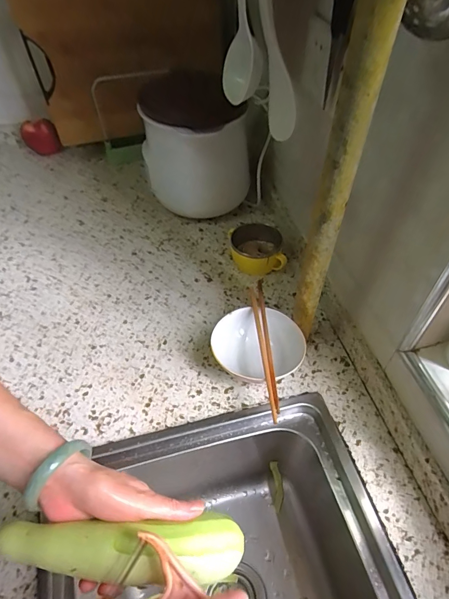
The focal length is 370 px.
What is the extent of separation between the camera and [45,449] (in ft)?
0.98

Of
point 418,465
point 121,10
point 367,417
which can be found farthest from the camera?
point 121,10

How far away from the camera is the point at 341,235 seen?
67.2cm

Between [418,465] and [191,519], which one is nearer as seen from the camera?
[191,519]

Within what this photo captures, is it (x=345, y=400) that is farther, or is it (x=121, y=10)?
(x=121, y=10)

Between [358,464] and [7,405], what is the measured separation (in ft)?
1.36

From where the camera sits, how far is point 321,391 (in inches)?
21.22

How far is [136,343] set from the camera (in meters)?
0.61

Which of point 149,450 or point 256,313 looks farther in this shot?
point 256,313

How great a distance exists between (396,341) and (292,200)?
0.45 m

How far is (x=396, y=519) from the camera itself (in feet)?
1.33

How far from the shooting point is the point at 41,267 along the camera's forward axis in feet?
2.45

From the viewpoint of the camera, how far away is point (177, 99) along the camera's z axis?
847 mm

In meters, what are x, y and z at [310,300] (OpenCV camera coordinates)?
(0.121, 0.007, 0.509)

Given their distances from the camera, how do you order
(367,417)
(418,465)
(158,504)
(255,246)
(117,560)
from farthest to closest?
(255,246)
(367,417)
(418,465)
(158,504)
(117,560)

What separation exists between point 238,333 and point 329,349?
0.16 meters

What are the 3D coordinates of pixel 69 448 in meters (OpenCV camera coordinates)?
(-0.130, 0.129, 0.303)

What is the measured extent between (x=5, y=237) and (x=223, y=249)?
0.43m

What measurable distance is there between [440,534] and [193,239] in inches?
25.67

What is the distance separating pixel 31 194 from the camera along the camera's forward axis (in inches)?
35.61

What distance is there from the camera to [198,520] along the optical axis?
0.31 m

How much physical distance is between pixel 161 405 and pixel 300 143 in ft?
1.71

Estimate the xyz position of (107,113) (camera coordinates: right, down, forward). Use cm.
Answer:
(-25.0, -39.1, 92.1)
